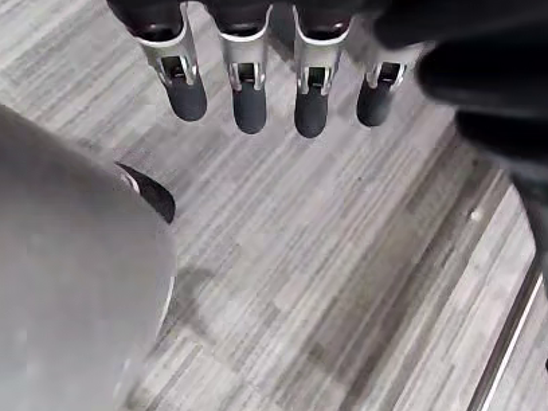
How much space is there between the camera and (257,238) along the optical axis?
66.5 centimetres

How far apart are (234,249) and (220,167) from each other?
0.434 ft

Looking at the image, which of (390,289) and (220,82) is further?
(390,289)

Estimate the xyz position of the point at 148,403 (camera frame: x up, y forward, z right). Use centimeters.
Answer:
(-27.9, 57.3, -17.6)

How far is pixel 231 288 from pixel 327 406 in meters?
0.26

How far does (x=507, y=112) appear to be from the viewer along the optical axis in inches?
2.57

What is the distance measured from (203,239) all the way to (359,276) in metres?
0.29

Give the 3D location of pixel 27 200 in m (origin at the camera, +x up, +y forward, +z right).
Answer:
(0.001, 0.110, -0.064)

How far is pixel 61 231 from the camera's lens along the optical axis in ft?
0.39

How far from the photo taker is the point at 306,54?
14.0cm

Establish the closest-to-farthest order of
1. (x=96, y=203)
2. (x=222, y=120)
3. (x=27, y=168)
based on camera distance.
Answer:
(x=27, y=168)
(x=96, y=203)
(x=222, y=120)

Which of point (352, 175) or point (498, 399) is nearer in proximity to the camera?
point (352, 175)

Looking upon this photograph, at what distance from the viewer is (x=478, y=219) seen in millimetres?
863

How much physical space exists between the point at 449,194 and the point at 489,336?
0.32m

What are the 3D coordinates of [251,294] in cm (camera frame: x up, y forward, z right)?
(-14.3, 64.9, -3.5)

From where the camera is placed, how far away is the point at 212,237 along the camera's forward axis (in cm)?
63.8

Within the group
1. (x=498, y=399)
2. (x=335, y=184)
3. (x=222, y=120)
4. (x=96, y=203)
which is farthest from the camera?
(x=498, y=399)

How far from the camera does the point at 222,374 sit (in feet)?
2.02

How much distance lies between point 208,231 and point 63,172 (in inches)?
20.21

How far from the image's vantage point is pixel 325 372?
68.1 centimetres

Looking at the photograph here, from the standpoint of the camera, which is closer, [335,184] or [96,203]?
[96,203]

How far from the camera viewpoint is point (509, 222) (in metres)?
0.91

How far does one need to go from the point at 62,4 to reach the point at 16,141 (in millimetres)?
599
